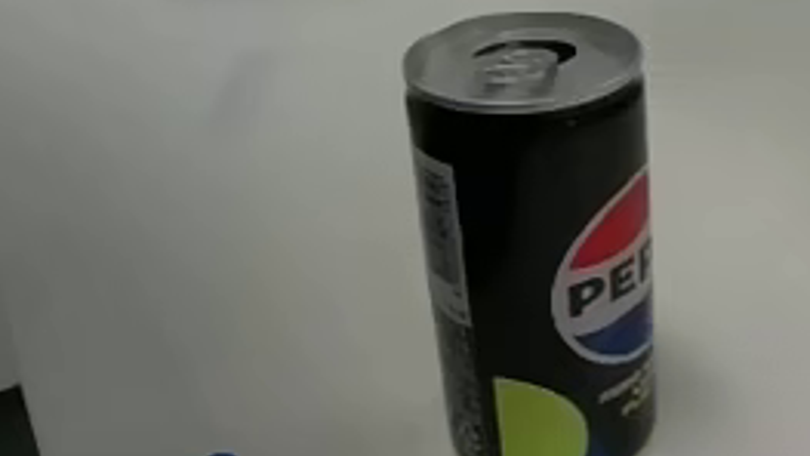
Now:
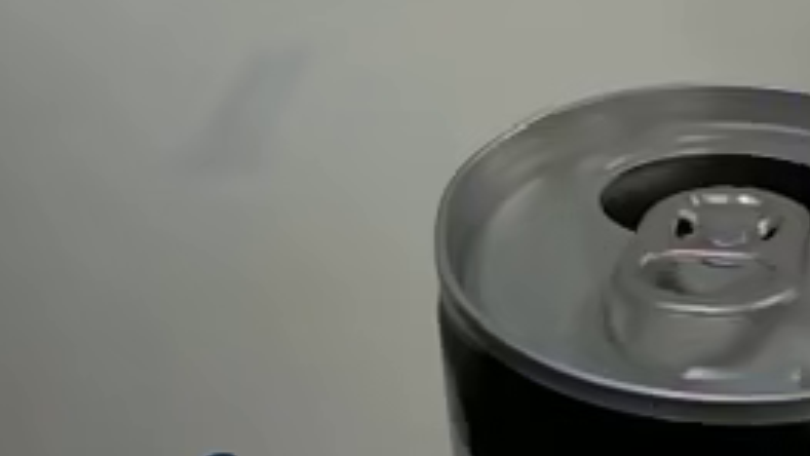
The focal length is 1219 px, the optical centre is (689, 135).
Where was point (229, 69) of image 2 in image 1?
[229, 62]
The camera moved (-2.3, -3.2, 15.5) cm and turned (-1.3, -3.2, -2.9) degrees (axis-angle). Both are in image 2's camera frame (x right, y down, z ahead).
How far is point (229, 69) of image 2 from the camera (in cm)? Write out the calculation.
Match in image 1: (229, 62)
Lens distortion: small
Without the rotation = (229, 62) rotated by (1.3, 3.2, 2.9) degrees = (309, 15)
Shift in x = 309 - 229 = 80 px
Pixels from centre = 309 - 689 = -380 px
Depth = (focal length · move right - pixels from centre · move ahead) / shift = (1219 · (-2.3) - (-380) · 15.5) / 80 = (-2803.7 - (-5890)) / 80 = 3086.3 / 80 = 38.6 cm
